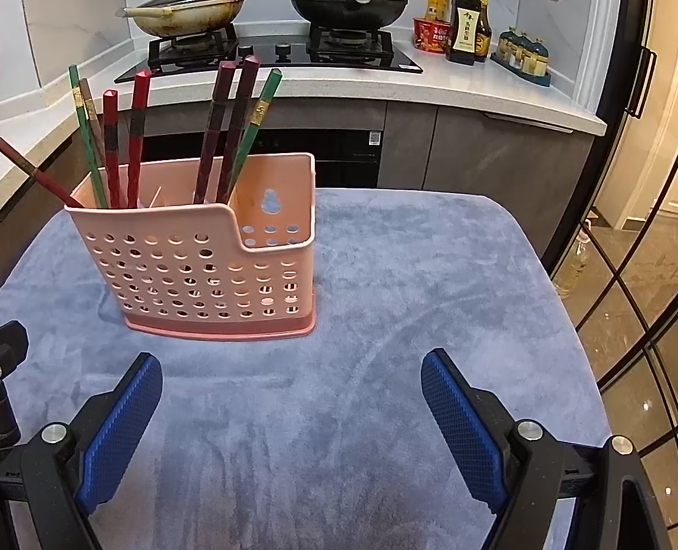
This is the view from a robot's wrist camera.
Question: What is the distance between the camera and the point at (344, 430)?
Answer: 26.4 cm

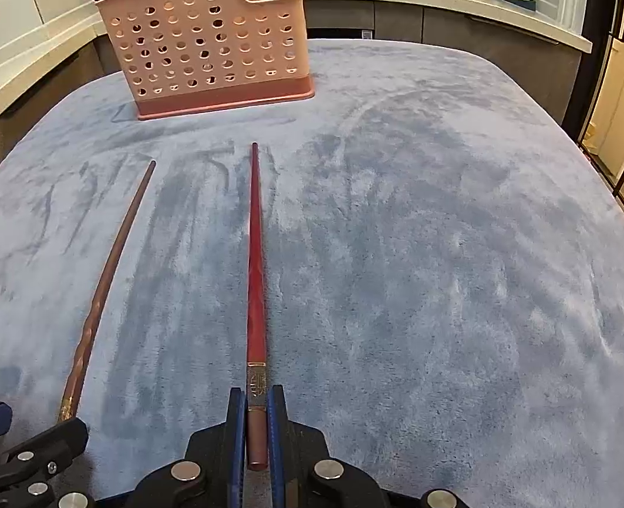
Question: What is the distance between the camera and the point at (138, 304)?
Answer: 18.5 cm

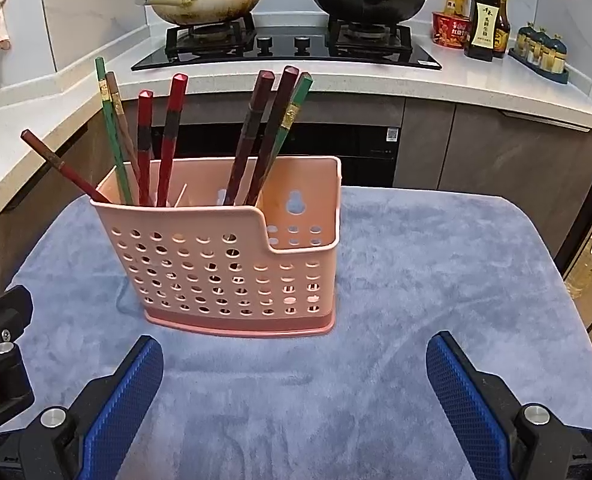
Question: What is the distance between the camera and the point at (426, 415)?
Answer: 26.4 cm

